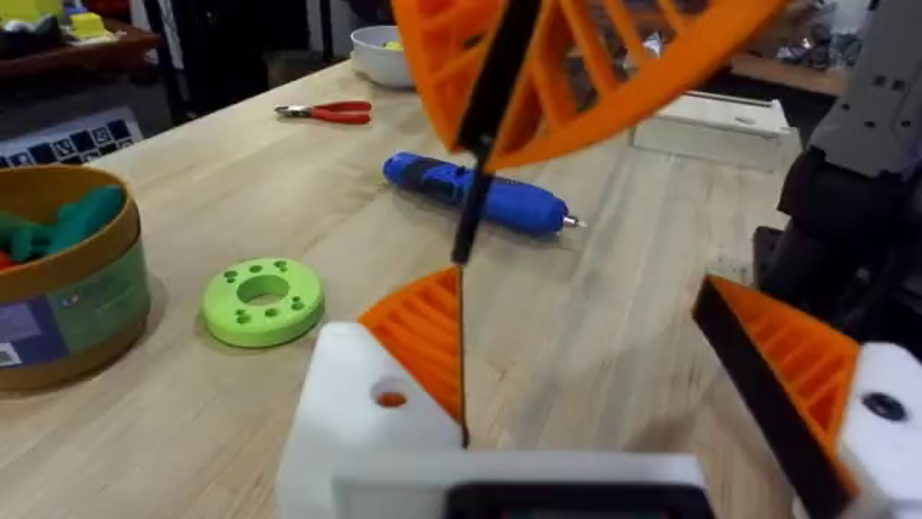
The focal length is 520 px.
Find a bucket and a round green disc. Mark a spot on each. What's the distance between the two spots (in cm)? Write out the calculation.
Bucket: at (87, 294), depth ≈ 31.8 cm
Round green disc: at (232, 309), depth ≈ 38.1 cm
Offset in the image plane ≈ 6.3 cm
Depth offset = 38.1 − 31.8 = 6.3 cm
Straight-line distance = √(offset in the image plane² + depth offset²) = √(6.3² + 6.3²) = 8.9 cm
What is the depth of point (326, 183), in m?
0.58
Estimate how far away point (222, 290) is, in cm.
39.7
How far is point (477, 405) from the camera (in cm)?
35.3
